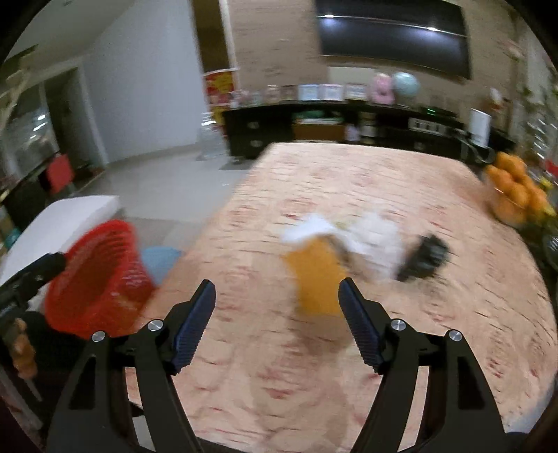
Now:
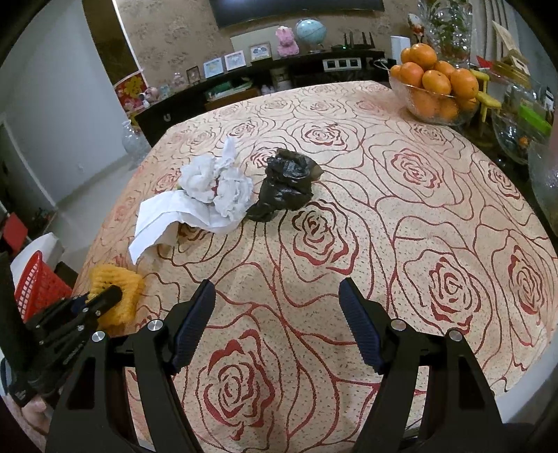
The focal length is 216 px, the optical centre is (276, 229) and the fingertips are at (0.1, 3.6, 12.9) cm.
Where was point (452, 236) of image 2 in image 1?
[504, 318]
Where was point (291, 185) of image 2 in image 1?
[432, 262]
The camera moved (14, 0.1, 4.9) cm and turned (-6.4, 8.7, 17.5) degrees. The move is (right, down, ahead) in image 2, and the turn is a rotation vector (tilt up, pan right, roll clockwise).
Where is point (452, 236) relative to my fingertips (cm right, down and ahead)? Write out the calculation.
In image 1: (504, 318)
Lens distortion: too large to triangulate
Depth by eye ≈ 14.2 cm
Right of the camera ≈ 15.4 cm
Down from the camera ≈ 0.6 cm
Offset = (right, down, depth) − fingertips = (15.4, 0.6, 14.2) − (0.1, 3.6, 12.9) = (15.3, -3.0, 1.3) cm
Is that point where the fingertips would close? no
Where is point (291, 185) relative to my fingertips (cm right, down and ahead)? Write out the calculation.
In image 1: (432, 262)
Lens distortion: too large to triangulate
Depth by eye ≈ 17.9 cm
Right of the camera = (x − centre x) × depth / focal length = (291 − 276) × 17.9 / 216 = 1.2 cm
Down from the camera = (y − centre y) × depth / focal length = (185 − 229) × 17.9 / 216 = -3.6 cm
Offset = (right, down, depth) − fingertips = (1.2, -3.6, 17.9) − (0.1, 3.6, 12.9) = (1.1, -7.2, 5.0) cm
Is that point where the fingertips would close? no
